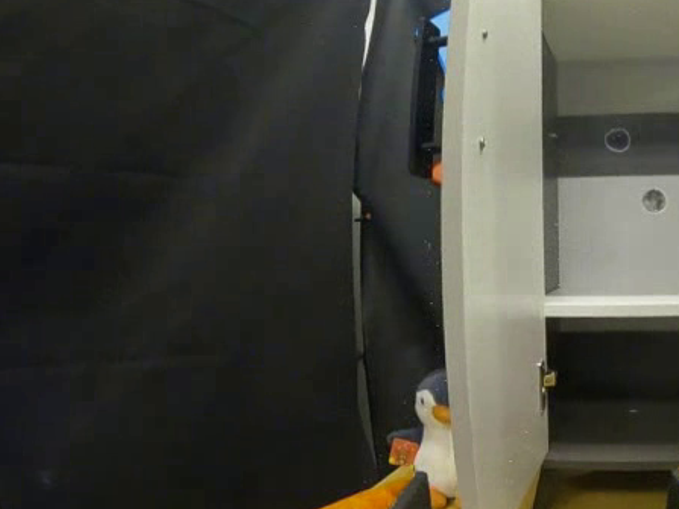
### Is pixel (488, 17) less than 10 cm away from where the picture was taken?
no

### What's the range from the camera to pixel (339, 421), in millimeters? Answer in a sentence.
From the lens, pixel (339, 421) is about 1112 mm away.

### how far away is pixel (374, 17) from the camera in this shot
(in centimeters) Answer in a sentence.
From the viewpoint of this photo, pixel (374, 17) is 128.2 cm away.

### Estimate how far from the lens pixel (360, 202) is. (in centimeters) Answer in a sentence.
In camera coordinates, pixel (360, 202) has a depth of 118.5 cm.

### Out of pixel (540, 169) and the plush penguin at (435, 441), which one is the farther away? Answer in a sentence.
When pixel (540, 169) and the plush penguin at (435, 441) are compared by camera distance, the farther is the plush penguin at (435, 441).

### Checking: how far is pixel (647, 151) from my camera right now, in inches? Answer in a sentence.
Pixel (647, 151) is at a depth of 25.2 in.

